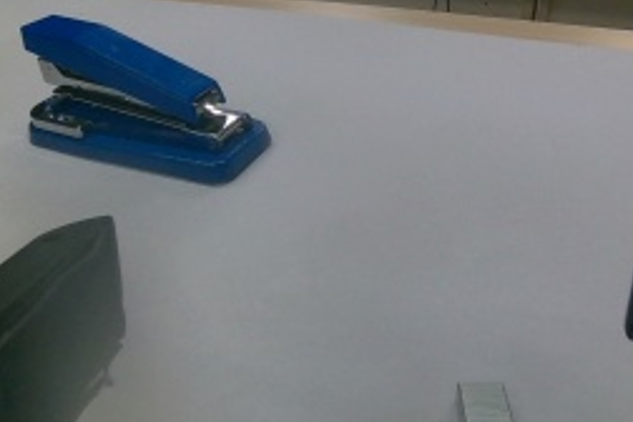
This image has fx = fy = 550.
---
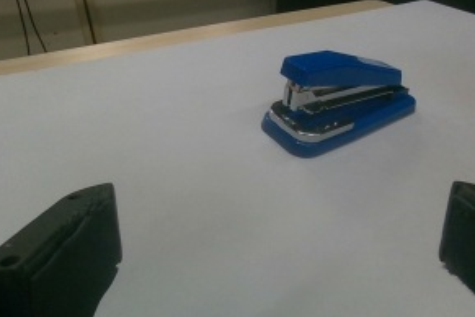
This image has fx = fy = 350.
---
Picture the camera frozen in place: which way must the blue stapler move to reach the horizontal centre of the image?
Left.
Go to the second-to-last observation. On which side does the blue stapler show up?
Left.
